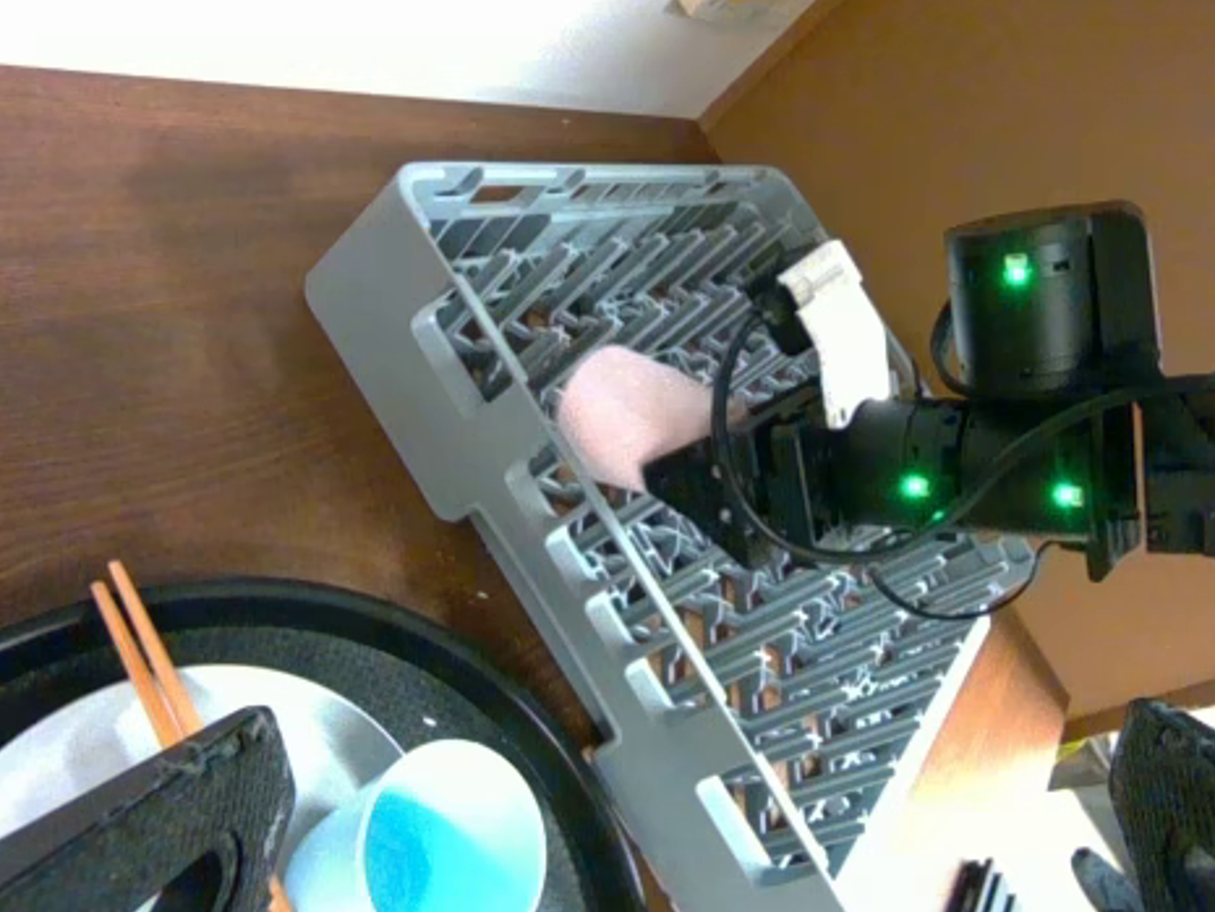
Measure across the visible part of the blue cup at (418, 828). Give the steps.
Actual span ≈ 8.8 cm
Edges: (312, 828), (542, 828)
Span in pixels = 542 − 312 = 230 px
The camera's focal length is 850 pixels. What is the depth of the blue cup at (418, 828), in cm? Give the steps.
Distance from the camera = focal length × actual span ÷ span in pixels = 850 × 8.8 ÷ 230 = 32.5 cm
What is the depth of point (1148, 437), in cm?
29.4
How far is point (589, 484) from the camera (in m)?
0.43
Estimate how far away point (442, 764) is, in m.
0.33
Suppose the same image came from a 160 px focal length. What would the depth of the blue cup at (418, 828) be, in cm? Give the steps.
Distance from the camera = focal length × actual span ÷ span in pixels = 160 × 8.8 ÷ 230 = 6.1 cm
